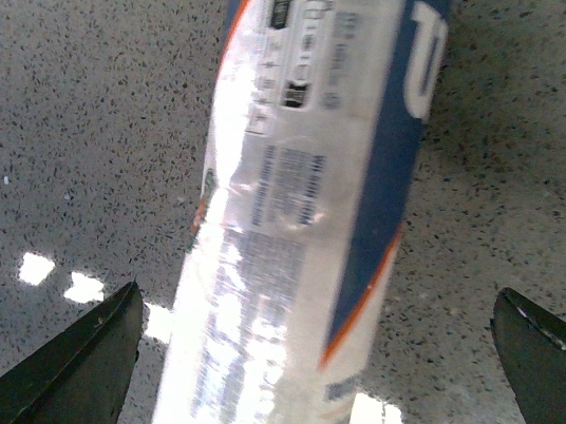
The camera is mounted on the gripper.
Euclidean pixel (454, 238)–the can near (306, 188) - 9.8 cm
the can near (306, 188) camera distance - 10.2 cm
pixel (38, 234) distance to camera - 23.5 cm
more remote of pixel (7, 258) and pixel (486, 25) - pixel (7, 258)
